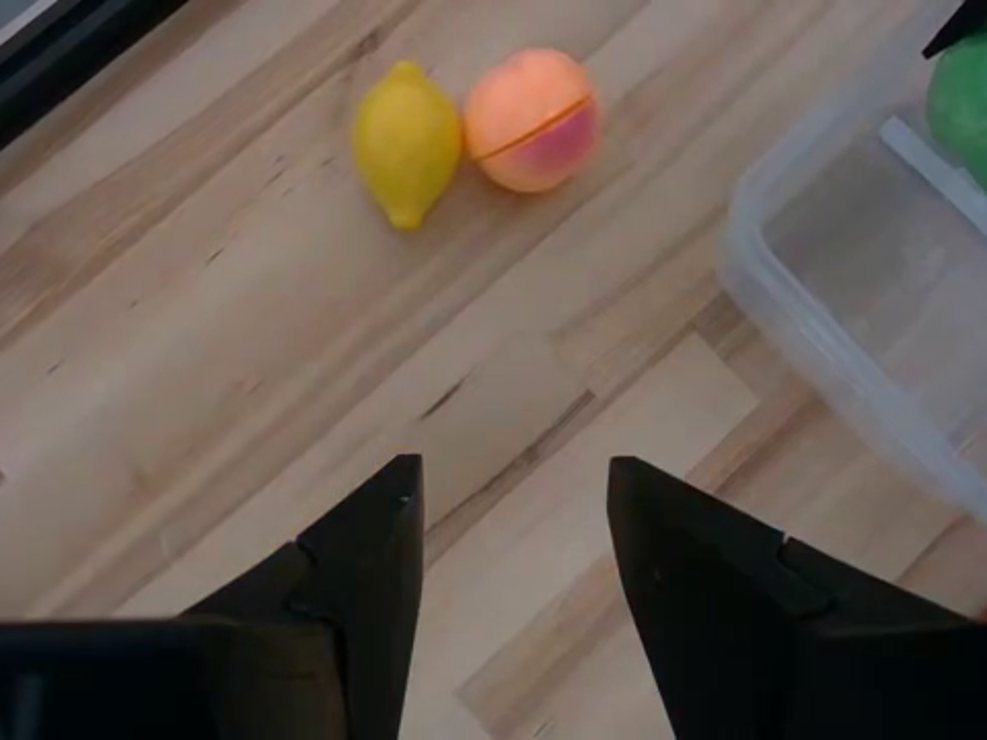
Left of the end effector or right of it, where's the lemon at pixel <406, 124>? left
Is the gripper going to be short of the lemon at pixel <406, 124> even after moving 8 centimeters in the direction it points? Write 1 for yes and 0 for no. 1
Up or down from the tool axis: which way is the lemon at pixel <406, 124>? up
